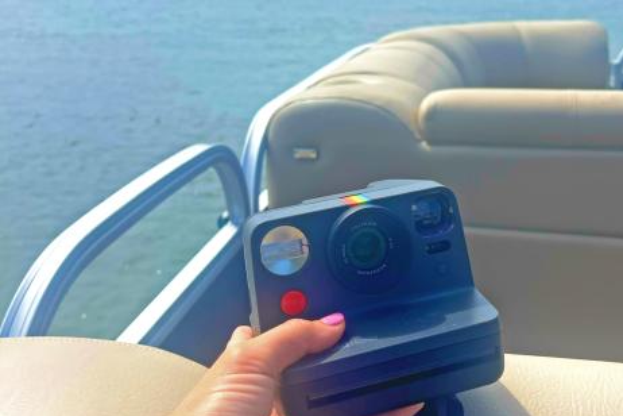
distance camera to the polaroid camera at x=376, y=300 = 55.7 centimetres
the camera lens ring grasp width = 4.1 centimetres
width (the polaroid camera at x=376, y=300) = 11.3 centimetres
